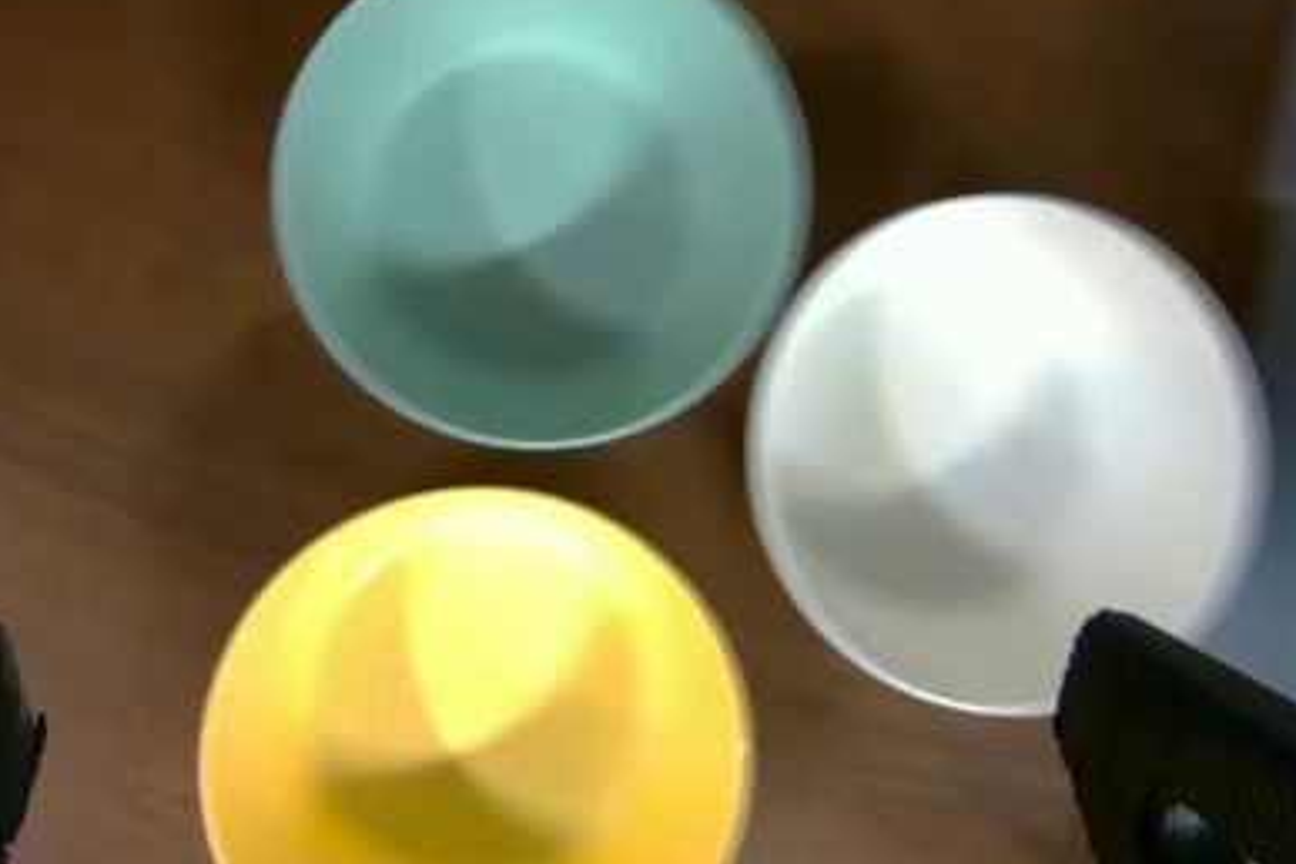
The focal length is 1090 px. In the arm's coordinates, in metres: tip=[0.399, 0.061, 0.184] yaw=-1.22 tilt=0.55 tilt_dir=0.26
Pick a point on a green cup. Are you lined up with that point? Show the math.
Green cup: pixel (544, 142)
Where the gripper would land: (517, 504)
Error right in the image ≈ 0.007 m
Error up in the image ≈ 0.091 m
Image right, in the arm's axes = (cos(yaw), sin(yaw)) = (cos(-1.22), sin(-1.22)) = (0.344, -0.939)
Image up, in the arm's axes = (-sin(yaw), cos(yaw)) = (0.939, 0.344)
Move = error right · image right + error up · image up = 0.007 · (0.344, -0.939) + 0.091 · (0.939, 0.344) = (0.088, 0.025) m
Target = tip + move = (0.399, 0.061) + (0.088, 0.025) = (0.487, 0.086) m
Distance to move = √(0.088² + 0.025²) = 0.091 m
Lined up (within 0.02 m)? 0.091 ≥ 0.02, so no
